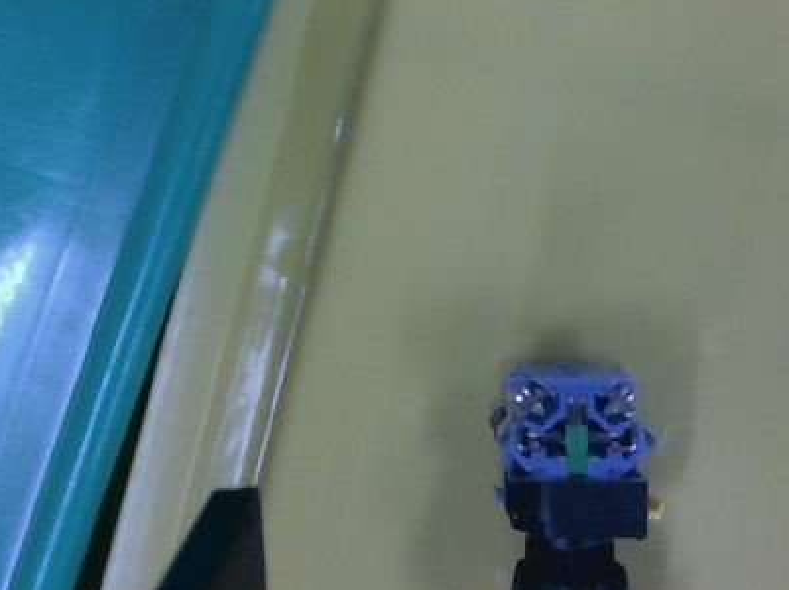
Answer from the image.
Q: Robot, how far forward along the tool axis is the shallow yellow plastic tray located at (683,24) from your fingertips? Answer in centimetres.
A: 9.9 centimetres
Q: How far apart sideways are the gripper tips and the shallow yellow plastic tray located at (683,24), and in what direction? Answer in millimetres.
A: 47 millimetres right
